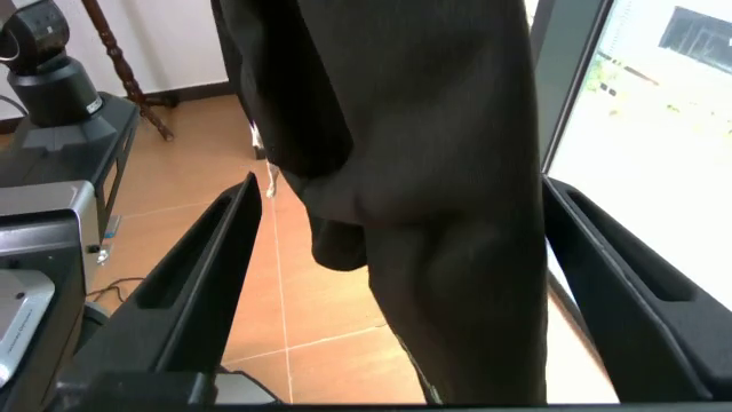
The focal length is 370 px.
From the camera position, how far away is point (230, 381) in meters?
0.838
